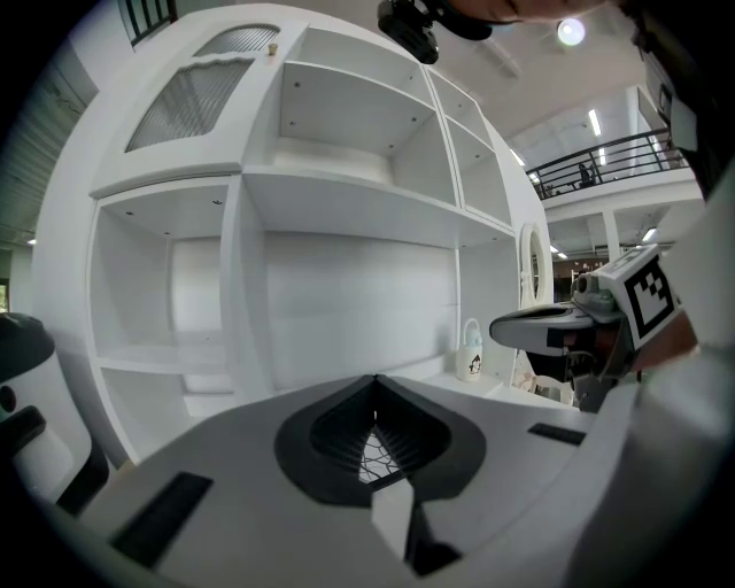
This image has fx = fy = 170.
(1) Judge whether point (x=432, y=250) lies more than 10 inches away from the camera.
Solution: Yep
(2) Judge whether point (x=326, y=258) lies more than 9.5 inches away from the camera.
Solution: Yep
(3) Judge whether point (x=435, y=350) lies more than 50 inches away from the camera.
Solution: Nope
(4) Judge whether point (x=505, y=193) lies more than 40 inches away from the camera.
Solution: Nope
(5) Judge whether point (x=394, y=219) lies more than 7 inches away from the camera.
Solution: Yep
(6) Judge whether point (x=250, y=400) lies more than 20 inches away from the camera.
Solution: Nope
